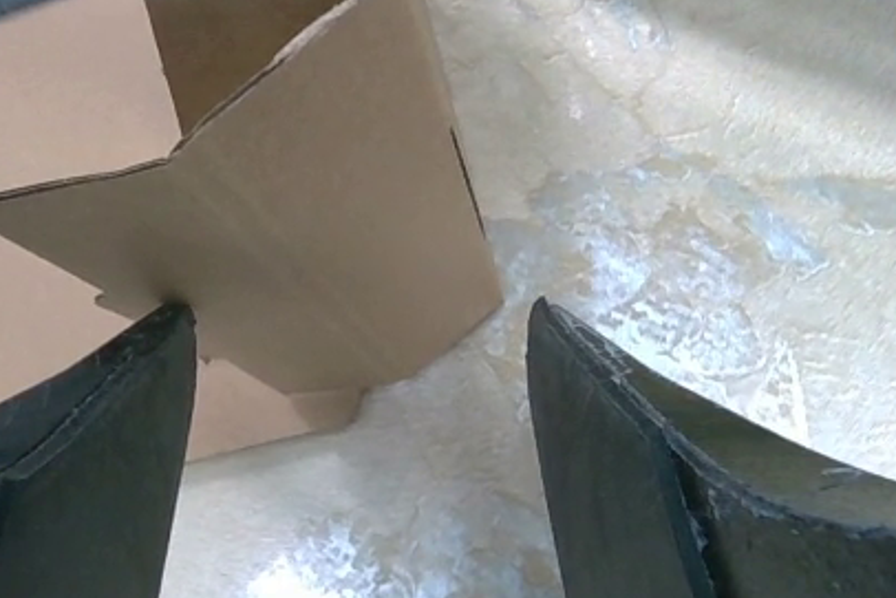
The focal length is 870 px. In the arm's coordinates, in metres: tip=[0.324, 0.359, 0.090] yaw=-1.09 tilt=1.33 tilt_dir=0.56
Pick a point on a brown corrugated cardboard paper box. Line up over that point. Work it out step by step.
Brown corrugated cardboard paper box: at (310, 215)
Going straight down, the gripper lands at: (448, 414)
Offset right in the picture ≈ 0.002 m
Offset up in the picture ≈ 0.009 m
Picture right, in the arm's axes = (cos(yaw), sin(yaw)) = (cos(-1.09), sin(-1.09)) = (0.462, -0.887)
Picture up, in the arm's axes = (-sin(yaw), cos(yaw)) = (0.887, 0.462)
Move = offset right × picture right + offset up × picture up = 0.002 × (0.462, -0.887) + 0.009 × (0.887, 0.462) = (0.009, 0.002) m
New position = tip + move = (0.324, 0.359) + (0.009, 0.002) = (0.333, 0.361) m
Distance to move = √(0.009² + 0.002²) = 0.009 m
Lined up to begin with (within 0.02 m)? 0.009 < 0.02, so yes
